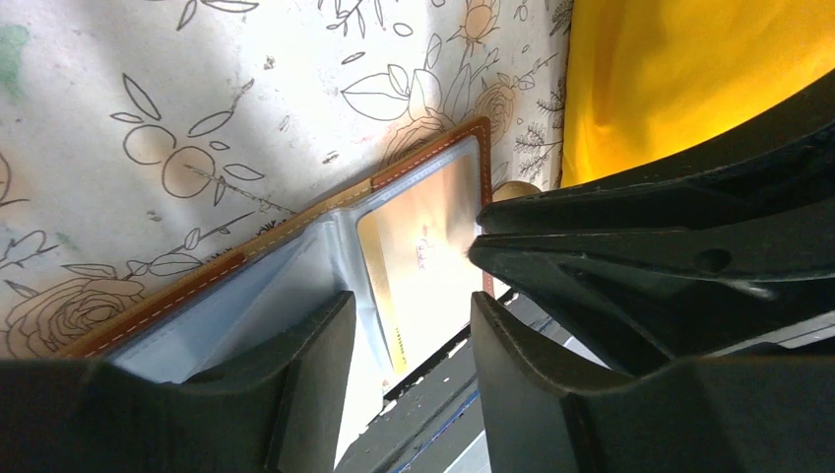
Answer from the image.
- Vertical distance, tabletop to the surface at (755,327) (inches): 4
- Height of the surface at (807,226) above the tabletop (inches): 4
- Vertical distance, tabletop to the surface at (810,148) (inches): 4
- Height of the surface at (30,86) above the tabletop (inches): 0
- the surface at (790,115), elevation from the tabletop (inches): 3
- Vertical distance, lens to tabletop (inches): 4
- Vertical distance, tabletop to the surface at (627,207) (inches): 2
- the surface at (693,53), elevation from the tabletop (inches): 2
